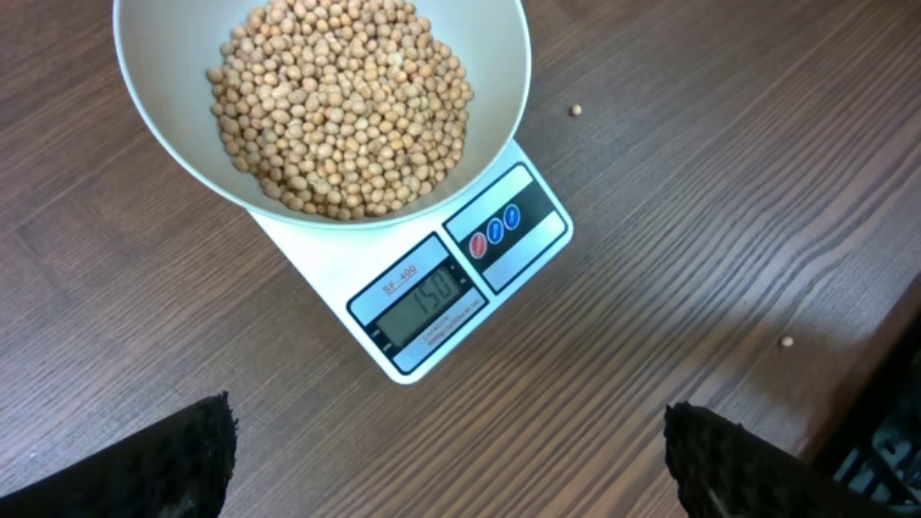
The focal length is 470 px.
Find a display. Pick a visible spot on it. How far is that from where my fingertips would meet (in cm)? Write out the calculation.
Where the fingertips would meet: pixel (457, 425), depth ~ 9.5 cm
Display: pixel (436, 292), depth ~ 27.6 cm
Ahead = object depth - fingertip depth = 27.6 - 9.5 = 18.1 cm
Right of the fingertips ~ -1.4 cm
Down from the fingertips ~ -1.5 cm
Distance = sqrt(ahead**2 + right**2 + down**2) = sqrt(18.1**2 + (-1.4)**2 + (-1.5)**2) = 18.2 cm
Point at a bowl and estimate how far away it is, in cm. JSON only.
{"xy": [170, 30], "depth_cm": 20.0}
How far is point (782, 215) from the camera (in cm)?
36.6
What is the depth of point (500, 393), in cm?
29.6
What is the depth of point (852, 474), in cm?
33.0
